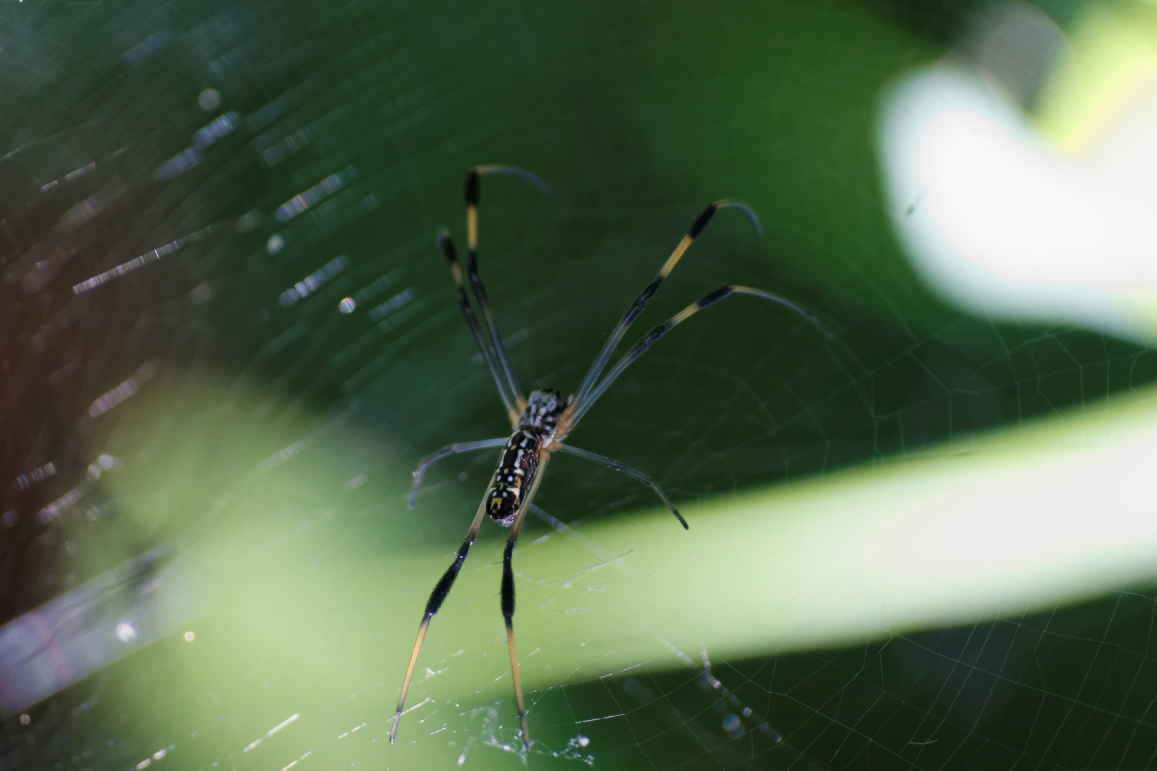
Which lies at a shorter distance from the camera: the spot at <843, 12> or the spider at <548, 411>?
the spider at <548, 411>
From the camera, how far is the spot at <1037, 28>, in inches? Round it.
about 5 in
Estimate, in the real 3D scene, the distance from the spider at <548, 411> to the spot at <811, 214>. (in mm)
about 62 mm
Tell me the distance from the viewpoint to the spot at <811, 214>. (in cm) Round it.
about 14 cm
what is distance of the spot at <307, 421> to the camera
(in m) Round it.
about 0.15 m
